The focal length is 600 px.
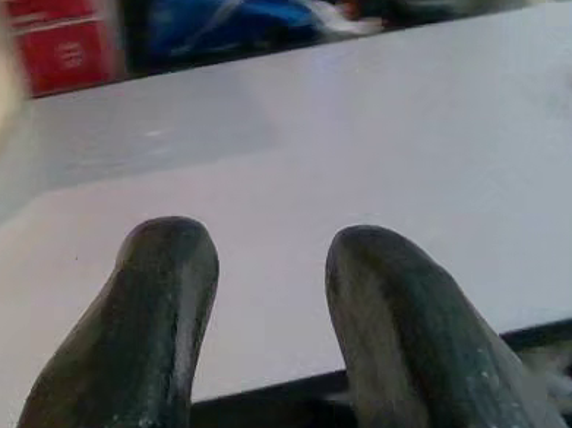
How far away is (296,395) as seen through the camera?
11.68 inches

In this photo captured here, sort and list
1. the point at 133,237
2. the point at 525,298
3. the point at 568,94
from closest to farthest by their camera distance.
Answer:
the point at 133,237, the point at 525,298, the point at 568,94

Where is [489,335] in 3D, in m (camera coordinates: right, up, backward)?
(0.024, -0.014, -0.073)

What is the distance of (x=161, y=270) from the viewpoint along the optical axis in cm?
7.6

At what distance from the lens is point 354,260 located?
0.298 ft

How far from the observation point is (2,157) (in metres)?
0.651

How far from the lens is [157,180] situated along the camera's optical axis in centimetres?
53.7

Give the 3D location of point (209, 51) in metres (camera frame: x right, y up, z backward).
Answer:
(-0.128, 0.274, -0.986)

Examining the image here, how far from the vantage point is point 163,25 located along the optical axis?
37.79 inches

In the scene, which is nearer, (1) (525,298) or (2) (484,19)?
(1) (525,298)

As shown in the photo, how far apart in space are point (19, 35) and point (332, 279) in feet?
2.898

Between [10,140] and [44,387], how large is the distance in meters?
0.717

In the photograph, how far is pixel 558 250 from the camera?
385 millimetres

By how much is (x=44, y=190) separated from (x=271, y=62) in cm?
43.7

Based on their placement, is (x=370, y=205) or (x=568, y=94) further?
(x=568, y=94)

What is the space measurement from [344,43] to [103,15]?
373 mm

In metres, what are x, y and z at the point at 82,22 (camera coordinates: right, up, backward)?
(-0.306, 0.289, -0.859)

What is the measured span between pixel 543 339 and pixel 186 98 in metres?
0.564

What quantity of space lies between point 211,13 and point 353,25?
0.237 meters

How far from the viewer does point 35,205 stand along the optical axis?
0.514 metres

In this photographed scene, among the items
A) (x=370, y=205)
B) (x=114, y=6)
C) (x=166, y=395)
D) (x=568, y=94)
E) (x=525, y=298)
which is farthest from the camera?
(x=114, y=6)

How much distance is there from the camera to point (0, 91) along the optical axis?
2.461 ft

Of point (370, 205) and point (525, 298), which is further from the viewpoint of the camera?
point (370, 205)
